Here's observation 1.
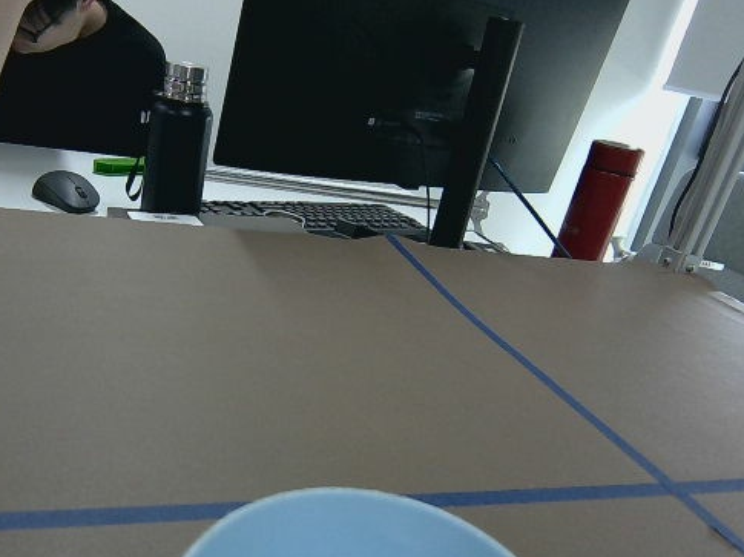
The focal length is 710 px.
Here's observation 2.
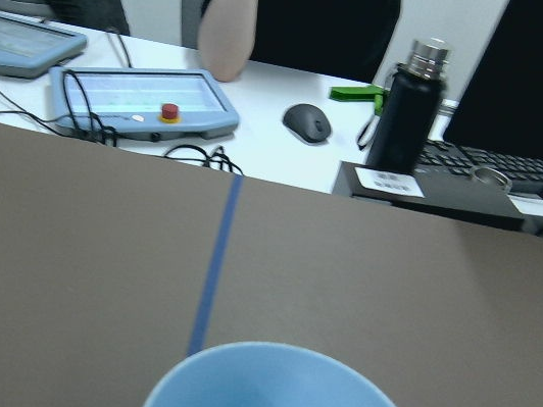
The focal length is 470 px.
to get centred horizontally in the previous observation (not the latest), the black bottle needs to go right.
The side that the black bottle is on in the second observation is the right.
